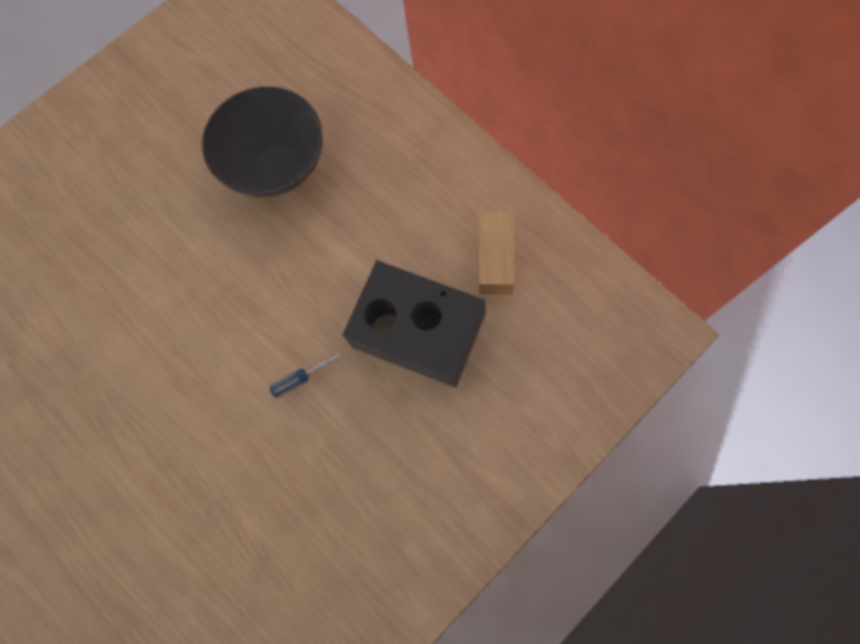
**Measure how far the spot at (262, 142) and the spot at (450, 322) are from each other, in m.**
0.368

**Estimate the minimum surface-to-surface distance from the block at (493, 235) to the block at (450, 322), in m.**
0.023

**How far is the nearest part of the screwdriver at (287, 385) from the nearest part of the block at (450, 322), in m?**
0.016

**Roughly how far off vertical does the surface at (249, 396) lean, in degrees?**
90

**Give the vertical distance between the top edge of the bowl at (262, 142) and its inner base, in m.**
0.066

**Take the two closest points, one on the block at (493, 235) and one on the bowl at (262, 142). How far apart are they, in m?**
0.206

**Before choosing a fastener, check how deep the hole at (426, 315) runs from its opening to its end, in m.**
0.048

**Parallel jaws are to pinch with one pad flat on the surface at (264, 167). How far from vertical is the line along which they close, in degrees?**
2

